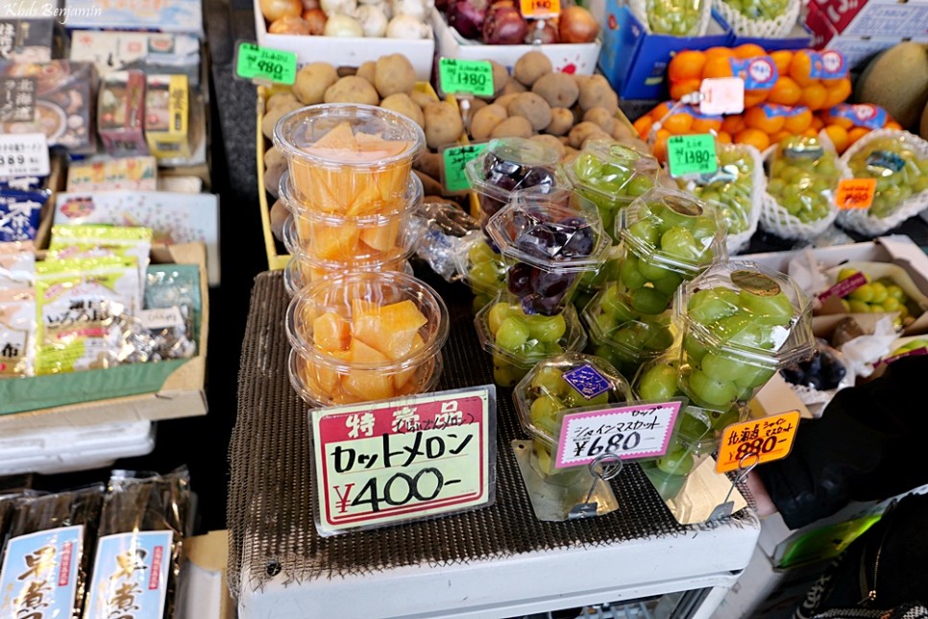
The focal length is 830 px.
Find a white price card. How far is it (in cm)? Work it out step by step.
Location: (404, 458)
Edge pixels: (318, 483), (495, 432)
Size in the image = sqrt((495 - 318)^2 + (483 - 432)^2) = 184 px
Physical size: about 14.0 cm
Distance = focal length * physical size / size in the image = 830 * 14.0 / 184 = 63.2 cm
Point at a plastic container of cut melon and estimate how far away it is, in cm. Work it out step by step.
Location: (365, 336)
Edge pixels: (294, 346), (448, 325)
Size in the image = sqrt((448 - 294)^2 + (346 - 325)^2) = 155 px
Physical size: about 12.7 cm
Distance = focal length * physical size / size in the image = 830 * 12.7 / 155 = 68.0 cm
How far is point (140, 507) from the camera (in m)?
0.964
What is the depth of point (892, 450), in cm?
81.6
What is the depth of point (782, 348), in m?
0.615
